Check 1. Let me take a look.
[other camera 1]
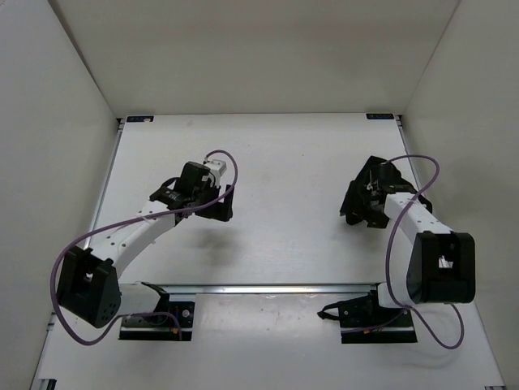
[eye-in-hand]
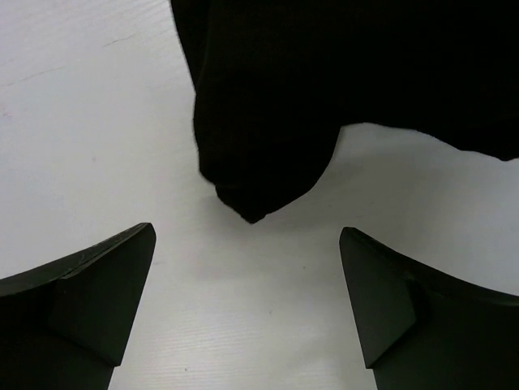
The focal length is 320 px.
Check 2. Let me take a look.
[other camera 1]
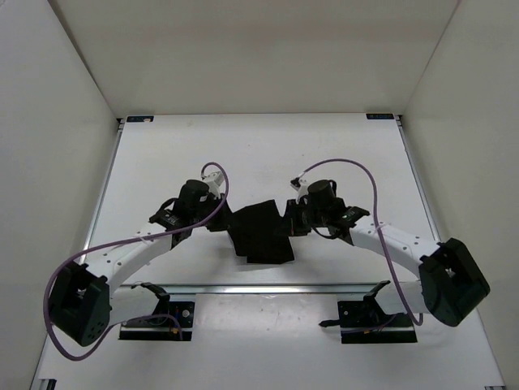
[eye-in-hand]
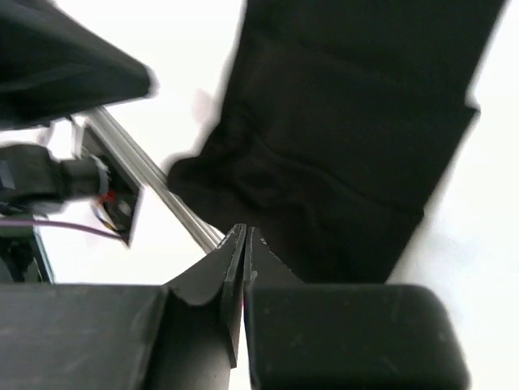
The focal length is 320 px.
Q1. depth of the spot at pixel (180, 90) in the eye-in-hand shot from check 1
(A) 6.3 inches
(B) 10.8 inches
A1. A

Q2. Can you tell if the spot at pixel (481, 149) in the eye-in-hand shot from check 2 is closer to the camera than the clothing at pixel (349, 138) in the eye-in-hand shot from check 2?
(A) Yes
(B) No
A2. A

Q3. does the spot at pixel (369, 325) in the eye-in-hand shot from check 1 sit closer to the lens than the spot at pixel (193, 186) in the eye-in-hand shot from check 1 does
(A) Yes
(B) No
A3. A

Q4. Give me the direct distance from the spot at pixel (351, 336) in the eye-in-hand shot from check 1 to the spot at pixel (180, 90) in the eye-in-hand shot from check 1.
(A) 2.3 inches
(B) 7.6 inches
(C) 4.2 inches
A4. B

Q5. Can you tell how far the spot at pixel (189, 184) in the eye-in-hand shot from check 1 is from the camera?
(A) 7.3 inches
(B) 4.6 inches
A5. A

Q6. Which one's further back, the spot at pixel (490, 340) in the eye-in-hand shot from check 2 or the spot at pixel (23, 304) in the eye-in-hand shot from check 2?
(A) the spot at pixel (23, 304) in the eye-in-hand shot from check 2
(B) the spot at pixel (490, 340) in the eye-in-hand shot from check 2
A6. B

